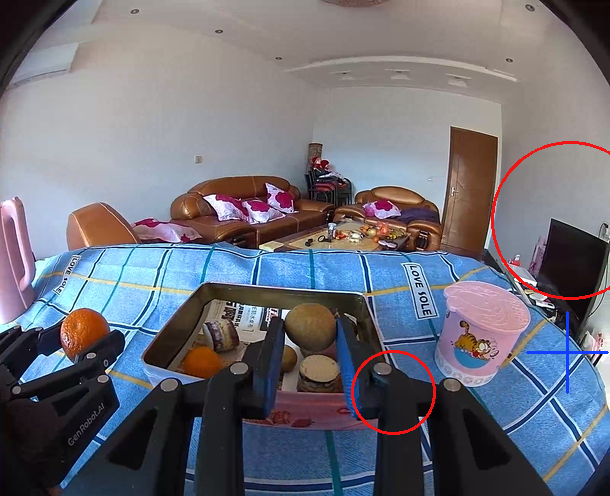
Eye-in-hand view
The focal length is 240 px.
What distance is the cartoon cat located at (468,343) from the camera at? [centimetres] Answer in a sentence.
From the viewpoint of this photo, the cartoon cat located at (468,343) is 17.2 cm away.

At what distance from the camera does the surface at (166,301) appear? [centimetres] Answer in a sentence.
The image puts the surface at (166,301) at a depth of 29.0 cm.

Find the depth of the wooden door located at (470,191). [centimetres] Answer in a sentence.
The depth at the wooden door located at (470,191) is 320.4 cm.

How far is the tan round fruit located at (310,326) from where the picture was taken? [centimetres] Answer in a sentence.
The depth of the tan round fruit located at (310,326) is 11.1 cm.

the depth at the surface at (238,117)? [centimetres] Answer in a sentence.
From where the picture was taken, the surface at (238,117) is about 268.9 cm away.

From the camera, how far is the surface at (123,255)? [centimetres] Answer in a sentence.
The range from the camera to the surface at (123,255) is 32.0 cm.

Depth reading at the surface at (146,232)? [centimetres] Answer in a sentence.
The camera sees the surface at (146,232) at a depth of 120.1 cm.

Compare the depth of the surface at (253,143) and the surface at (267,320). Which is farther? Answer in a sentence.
Of the surface at (253,143) and the surface at (267,320), the one with the larger depth is the surface at (253,143).

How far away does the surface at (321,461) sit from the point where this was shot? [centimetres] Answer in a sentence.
The distance from the camera to the surface at (321,461) is 12.4 cm.

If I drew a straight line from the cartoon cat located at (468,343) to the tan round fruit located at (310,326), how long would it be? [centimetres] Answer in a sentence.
Between the cartoon cat located at (468,343) and the tan round fruit located at (310,326), the distance is 16.8 cm.

